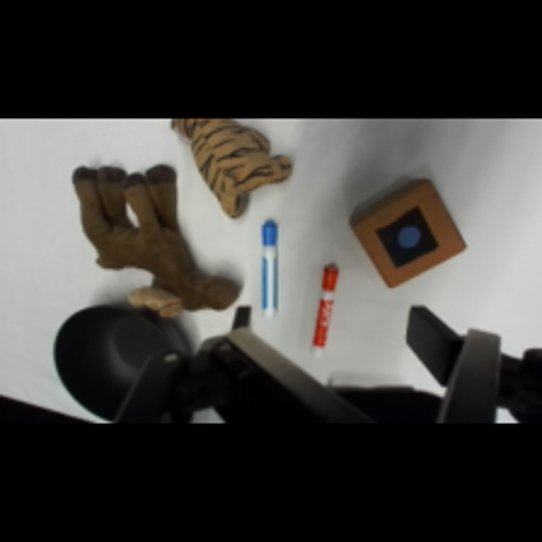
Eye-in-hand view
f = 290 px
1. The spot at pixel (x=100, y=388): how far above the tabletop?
3.4 cm
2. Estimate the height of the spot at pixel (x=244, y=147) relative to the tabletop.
5.6 cm
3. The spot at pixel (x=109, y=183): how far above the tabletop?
2.2 cm
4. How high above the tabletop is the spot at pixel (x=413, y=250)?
3.7 cm
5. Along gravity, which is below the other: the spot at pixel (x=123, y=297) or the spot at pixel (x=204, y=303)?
the spot at pixel (x=123, y=297)
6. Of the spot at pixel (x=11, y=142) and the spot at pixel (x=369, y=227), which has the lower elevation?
the spot at pixel (x=11, y=142)
